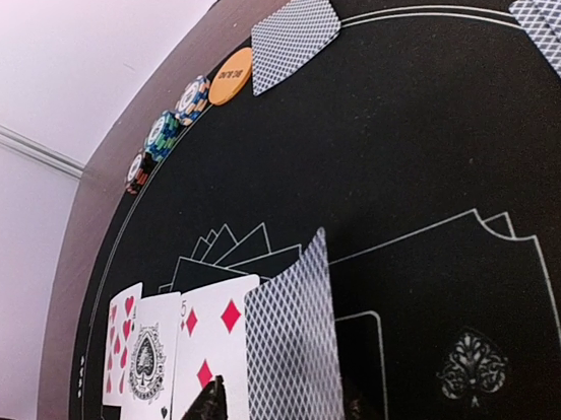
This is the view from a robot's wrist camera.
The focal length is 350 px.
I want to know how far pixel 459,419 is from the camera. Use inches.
about 2.7 in
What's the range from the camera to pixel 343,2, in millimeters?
about 173 mm
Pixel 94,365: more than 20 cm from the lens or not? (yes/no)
yes
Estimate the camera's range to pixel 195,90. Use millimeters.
about 252 mm
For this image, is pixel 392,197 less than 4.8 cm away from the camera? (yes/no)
no
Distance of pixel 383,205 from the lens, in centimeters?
about 11.1 cm
